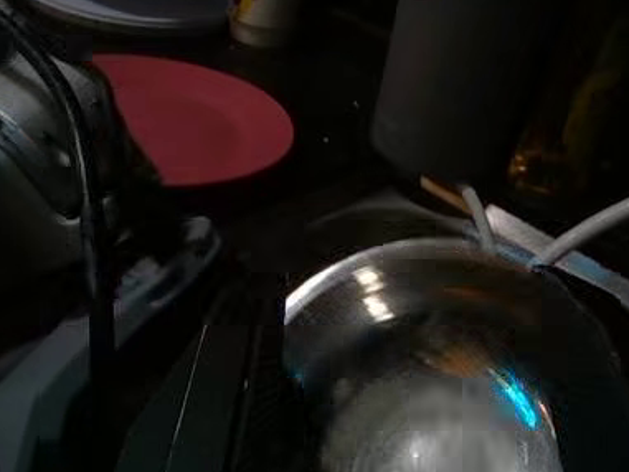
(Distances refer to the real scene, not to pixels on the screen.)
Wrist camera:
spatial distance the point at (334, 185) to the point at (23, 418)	341 mm
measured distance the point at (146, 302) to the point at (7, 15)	114 mm
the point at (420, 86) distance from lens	497 mm
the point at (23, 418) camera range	211 mm
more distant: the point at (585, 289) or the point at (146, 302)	the point at (146, 302)
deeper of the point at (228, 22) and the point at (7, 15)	the point at (228, 22)
